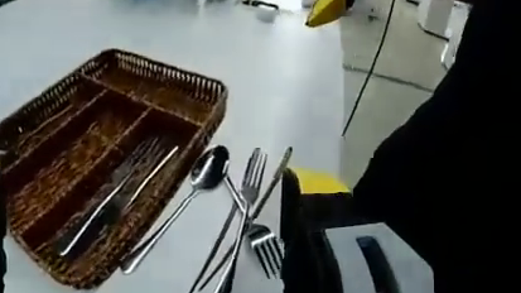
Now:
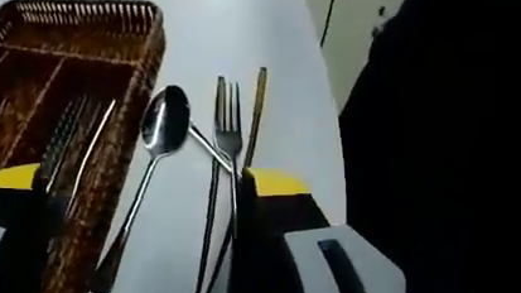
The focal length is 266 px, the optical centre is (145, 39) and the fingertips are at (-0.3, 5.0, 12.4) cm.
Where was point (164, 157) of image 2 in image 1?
[201, 192]
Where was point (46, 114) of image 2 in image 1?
[127, 143]
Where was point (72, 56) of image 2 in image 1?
[155, 107]
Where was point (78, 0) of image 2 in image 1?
[167, 65]
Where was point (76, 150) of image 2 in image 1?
[141, 173]
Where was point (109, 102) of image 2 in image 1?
[173, 147]
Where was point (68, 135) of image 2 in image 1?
[138, 161]
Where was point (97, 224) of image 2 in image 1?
[146, 221]
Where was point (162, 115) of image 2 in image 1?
[208, 164]
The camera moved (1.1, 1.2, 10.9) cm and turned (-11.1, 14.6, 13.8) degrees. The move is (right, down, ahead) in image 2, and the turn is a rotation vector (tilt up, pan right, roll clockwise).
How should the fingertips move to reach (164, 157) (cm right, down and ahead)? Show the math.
Match in image 1: (201, 192)
Lens distortion: too large to triangulate
Depth by eye ≈ 22.1 cm
Right of the camera ≈ 1.6 cm
Down from the camera ≈ 10.5 cm
Offset = (right, down, depth) − fingertips = (1.6, 10.5, 22.1) − (-0.3, 5.0, 12.4) = (1.9, 5.5, 9.7) cm
Between the fingers? no
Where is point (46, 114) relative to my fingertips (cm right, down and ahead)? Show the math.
Match in image 1: (127, 143)
Lens distortion: too large to triangulate
Depth by eye ≈ 23.5 cm
Right of the camera ≈ -9.5 cm
Down from the camera ≈ 7.1 cm
Offset = (right, down, depth) − fingertips = (-9.5, 7.1, 23.5) − (-0.3, 5.0, 12.4) = (-9.2, 2.1, 11.1) cm
Between the fingers? no
